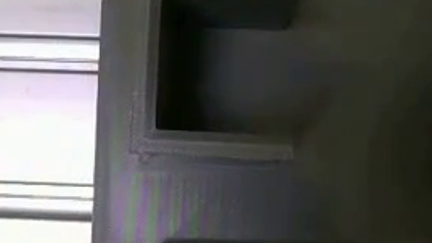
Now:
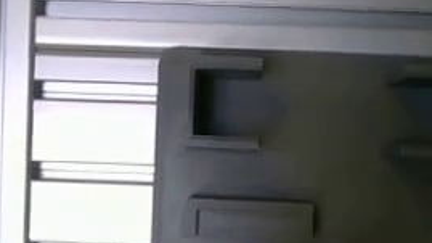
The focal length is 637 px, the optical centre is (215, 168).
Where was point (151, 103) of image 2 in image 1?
[90, 74]
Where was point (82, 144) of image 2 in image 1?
out of view
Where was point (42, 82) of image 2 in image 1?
out of view
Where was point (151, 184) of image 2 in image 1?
[92, 219]
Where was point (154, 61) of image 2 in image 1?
out of view
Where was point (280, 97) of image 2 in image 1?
[325, 61]
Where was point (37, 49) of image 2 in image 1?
out of view
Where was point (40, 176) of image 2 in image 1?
out of view
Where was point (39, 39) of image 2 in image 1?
out of view
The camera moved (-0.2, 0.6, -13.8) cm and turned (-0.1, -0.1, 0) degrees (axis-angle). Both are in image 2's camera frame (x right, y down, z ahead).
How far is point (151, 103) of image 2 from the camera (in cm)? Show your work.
Match in image 1: (90, 74)
Lens distortion: small
Without the rotation = (90, 74) rotated by (0.1, 0.1, 0) degrees = (91, 73)
Shift in x = 91 − 151 = -60 px
Pixels from centre = 91 − 215 = -124 px
Depth = (focal length × move right − pixels from centre × move ahead) ÷ shift = (637 × (-0.2) − (-124) × (-13.8)) ÷ (-60) = (-127.4 − 1711.2) ÷ (-60) = -1838.6 ÷ (-60) = 30.6 cm
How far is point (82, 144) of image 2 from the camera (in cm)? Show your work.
Match in image 1: out of view, so can't triangulate
Depth by eye ≈ 31.1 cm
